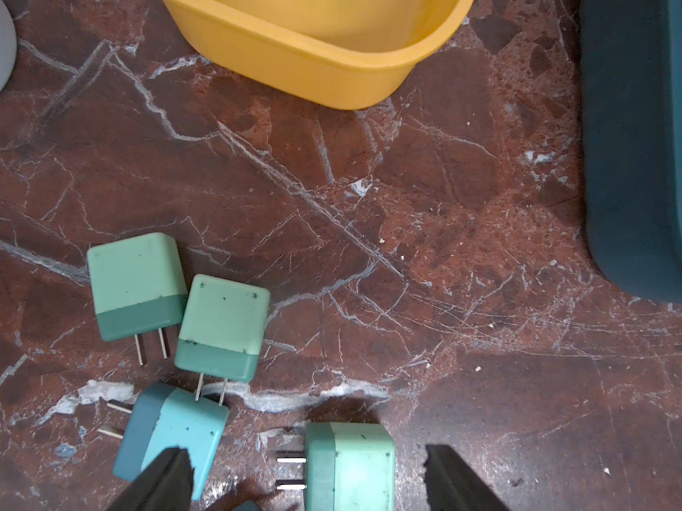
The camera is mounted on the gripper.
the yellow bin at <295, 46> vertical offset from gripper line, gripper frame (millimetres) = up 100
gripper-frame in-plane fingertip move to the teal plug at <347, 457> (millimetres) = right 21 and down 71
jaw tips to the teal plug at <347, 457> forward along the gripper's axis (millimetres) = 54
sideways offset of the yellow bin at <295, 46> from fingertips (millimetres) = left 4
